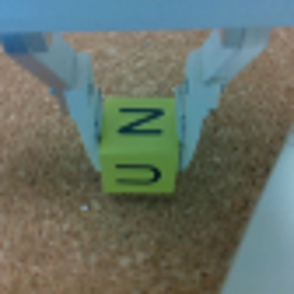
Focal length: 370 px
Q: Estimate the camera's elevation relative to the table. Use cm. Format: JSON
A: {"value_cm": 18.4}
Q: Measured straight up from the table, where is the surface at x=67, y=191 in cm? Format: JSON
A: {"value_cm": 0.0}
